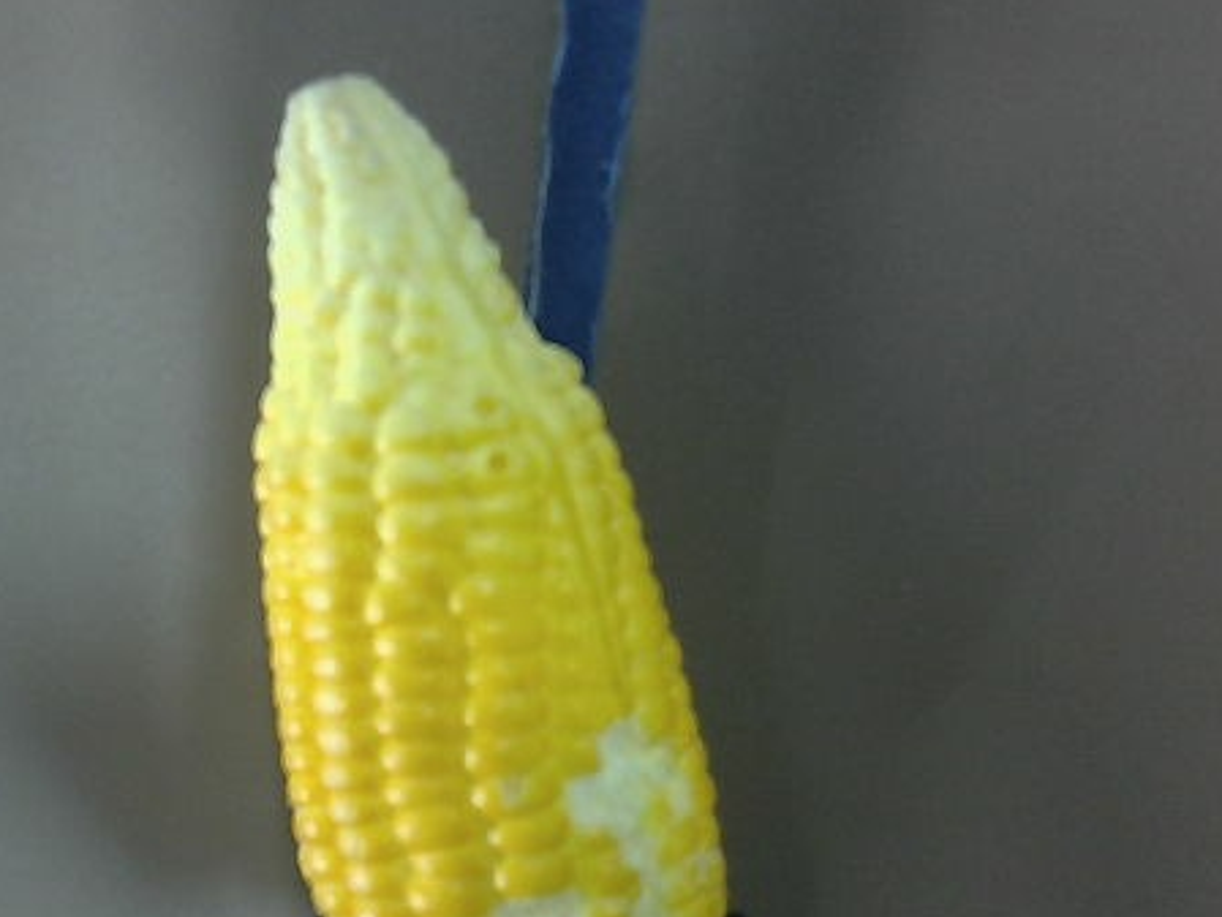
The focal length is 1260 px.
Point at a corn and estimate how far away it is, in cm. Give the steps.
Position in the image: (496, 779)
Edge pixels: (273, 671), (662, 606)
Span in pixels = √((662 − 273)² + (671 − 606)²) = 394 px
Real span ≈ 4.1 cm
Depth = focal length × real span / span in pixels = 1260 × 4.1 / 394 = 13.1 cm
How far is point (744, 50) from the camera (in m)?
0.153
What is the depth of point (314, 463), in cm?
12.4
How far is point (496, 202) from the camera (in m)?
0.156
